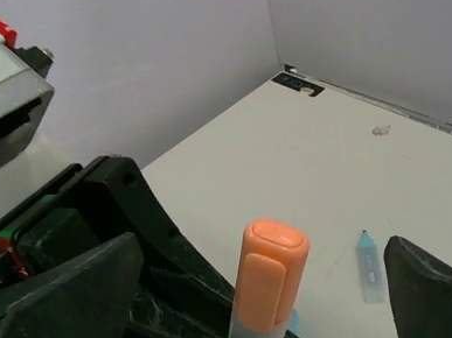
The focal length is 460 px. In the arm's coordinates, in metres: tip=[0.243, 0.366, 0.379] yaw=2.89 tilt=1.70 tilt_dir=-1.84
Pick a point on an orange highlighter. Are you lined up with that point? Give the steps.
Orange highlighter: at (273, 247)
Where the gripper would land if lowered straight down: (264, 256)
Gap right in the picture ~ 0.004 m
Gap up in the picture ~ 0.001 m
Picture right, in the arm's axes = (cos(yaw), sin(yaw)) = (cos(2.89), sin(2.89)) = (-0.969, 0.249)
Picture up, in the arm's axes = (-sin(yaw), cos(yaw)) = (-0.249, -0.969)
Move = gap right * picture right + gap up * picture up = 0.004 * (-0.969, 0.249) + 0.001 * (-0.249, -0.969) = (-0.004, 0.000) m
New position = tip + move = (0.243, 0.366) + (-0.004, 0.000) = (0.239, 0.366) m
Distance to move = sqrt((-0.004)**2 + 0.000**2) = 0.004 m
Lined up (within 0.02 m)? 0.004 < 0.02, so yes
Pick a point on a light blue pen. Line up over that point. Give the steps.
Light blue pen: at (369, 266)
Where the gripper would land if lowered straight down: (264, 256)
Gap right in the picture ~ 0.057 m
Gap up in the picture ~ 0.246 m (as if seen from straight overhead; perspective puts the point's pixel below the landing spot)
Picture right, in the arm's axes = (cos(yaw), sin(yaw)) = (cos(2.89), sin(2.89)) = (-0.969, 0.249)
Picture up, in the arm's axes = (-sin(yaw), cos(yaw)) = (-0.249, -0.969)
Move = gap right * picture right + gap up * picture up = 0.057 * (-0.969, 0.249) + 0.246 * (-0.249, -0.969) = (-0.116, -0.224) m
New position = tip + move = (0.243, 0.366) + (-0.116, -0.224) = (0.127, 0.142) m
Distance to move = sqrt((-0.116)**2 + (-0.224)**2) = 0.252 m
Lined up to begin with (within 0.02 m)? 0.252 >= 0.02, so no
